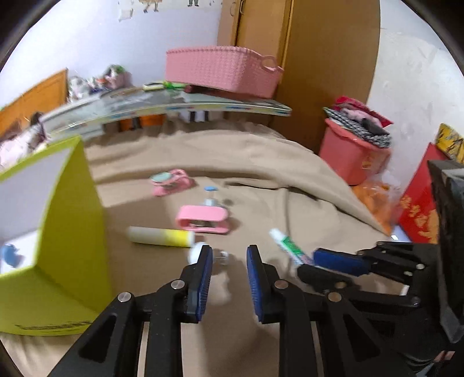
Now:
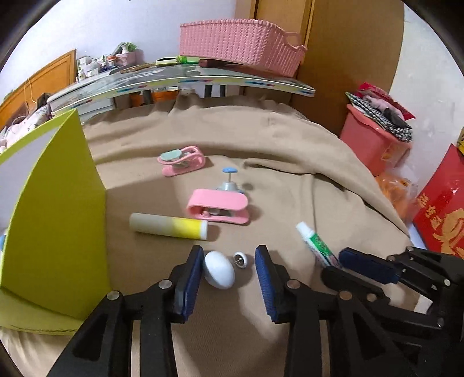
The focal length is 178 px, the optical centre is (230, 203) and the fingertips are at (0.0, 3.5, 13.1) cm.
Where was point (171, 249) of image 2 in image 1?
[164, 256]
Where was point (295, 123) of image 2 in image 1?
[271, 144]
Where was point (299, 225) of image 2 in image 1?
[271, 231]
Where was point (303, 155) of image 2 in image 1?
[278, 172]
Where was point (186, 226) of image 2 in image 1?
[176, 236]
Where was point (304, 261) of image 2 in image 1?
[278, 260]
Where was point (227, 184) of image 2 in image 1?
[209, 200]
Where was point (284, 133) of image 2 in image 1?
[260, 154]
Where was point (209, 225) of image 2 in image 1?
[195, 235]
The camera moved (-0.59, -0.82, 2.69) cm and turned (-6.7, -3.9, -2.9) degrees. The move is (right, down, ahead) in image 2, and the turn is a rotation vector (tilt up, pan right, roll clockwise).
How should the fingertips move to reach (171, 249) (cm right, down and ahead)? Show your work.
Match in image 1: (164, 256)
Lens distortion: too large to triangulate
Estimated depth ≈ 12.8 cm
Right of the camera ≈ -4.5 cm
Down from the camera ≈ 3.5 cm
From the fingertips = (right, down, depth) − fingertips = (-4.5, 3.5, 12.8) − (0.0, 3.5, 13.1) = (-4.5, 0.0, -0.3) cm
Between the fingers? maybe
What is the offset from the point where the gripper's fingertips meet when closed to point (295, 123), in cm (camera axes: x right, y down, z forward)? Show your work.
Match in image 1: (271, 144)
Lens distortion: too large to triangulate
Estimated depth ≈ 25.0 cm
Right of the camera ≈ 10.4 cm
Down from the camera ≈ -12.7 cm
From the fingertips = (right, down, depth) − fingertips = (10.4, -12.7, 25.0) − (0.0, 3.5, 13.1) = (10.4, -16.2, 11.9) cm
Between the fingers? no
